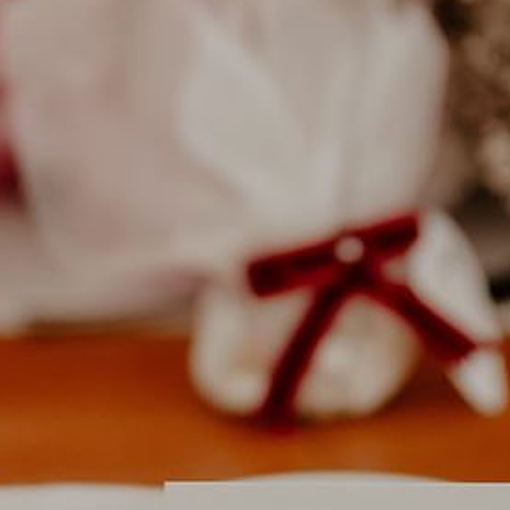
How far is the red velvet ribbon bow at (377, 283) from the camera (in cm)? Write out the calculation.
Opposite edges: (256, 415), (478, 341)
Physical span ≈ 12.0 cm
Span in the image = √((478 - 256)² + (415 - 341)²) = 234 px
Focal length ≈ 1720 px
Depth = focal length × physical span / span in the image = 1720 × 12.0 / 234 = 88.2 cm
